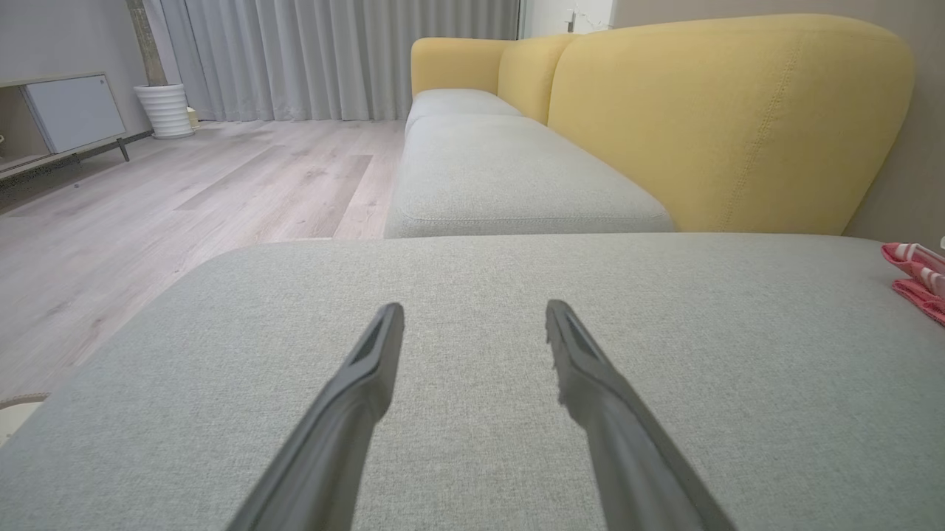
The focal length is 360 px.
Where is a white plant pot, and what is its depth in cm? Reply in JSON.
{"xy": [162, 98], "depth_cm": 253.8}
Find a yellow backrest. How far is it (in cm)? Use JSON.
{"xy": [740, 111], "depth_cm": 59.7}
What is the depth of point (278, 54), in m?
3.15
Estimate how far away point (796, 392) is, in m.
0.26
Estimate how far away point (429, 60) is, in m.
2.55
